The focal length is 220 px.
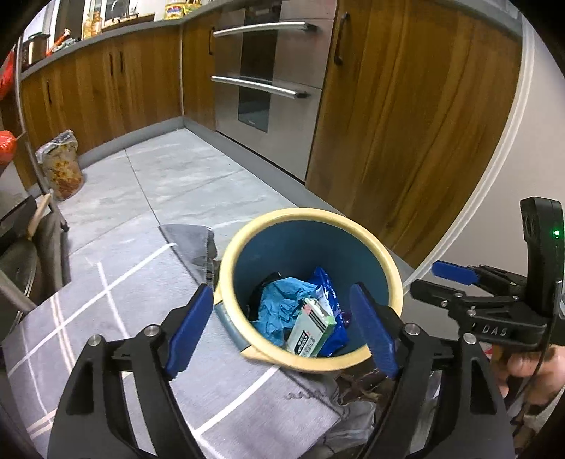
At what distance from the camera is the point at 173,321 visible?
7.7 cm

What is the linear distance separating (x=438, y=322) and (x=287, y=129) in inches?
27.46

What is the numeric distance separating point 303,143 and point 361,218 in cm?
28.2

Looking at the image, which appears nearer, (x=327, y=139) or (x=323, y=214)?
(x=323, y=214)

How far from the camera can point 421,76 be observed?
0.917 ft

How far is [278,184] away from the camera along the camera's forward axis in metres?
0.808

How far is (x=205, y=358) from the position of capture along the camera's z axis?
21.6 centimetres

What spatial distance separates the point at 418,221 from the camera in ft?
1.480

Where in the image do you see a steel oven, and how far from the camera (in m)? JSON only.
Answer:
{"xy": [272, 81], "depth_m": 0.573}

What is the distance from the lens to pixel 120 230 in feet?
2.038

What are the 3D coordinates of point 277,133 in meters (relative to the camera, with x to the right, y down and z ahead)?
(-0.008, -0.332, 0.679)

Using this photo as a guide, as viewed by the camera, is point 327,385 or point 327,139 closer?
point 327,385

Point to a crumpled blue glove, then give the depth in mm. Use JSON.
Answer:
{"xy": [279, 311], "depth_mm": 389}

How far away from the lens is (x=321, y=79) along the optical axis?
17.97 inches

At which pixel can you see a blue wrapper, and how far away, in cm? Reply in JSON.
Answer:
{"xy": [332, 304], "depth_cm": 37.5}

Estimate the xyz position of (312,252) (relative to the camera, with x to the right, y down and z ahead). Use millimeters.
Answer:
(63, 39, 418)

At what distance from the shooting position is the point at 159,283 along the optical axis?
0.900ft

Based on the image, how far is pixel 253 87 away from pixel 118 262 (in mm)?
626

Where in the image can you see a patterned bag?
(62, 166)

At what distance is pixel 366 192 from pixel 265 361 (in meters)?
0.474

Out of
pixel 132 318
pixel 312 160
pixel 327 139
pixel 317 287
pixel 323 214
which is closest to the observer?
pixel 132 318
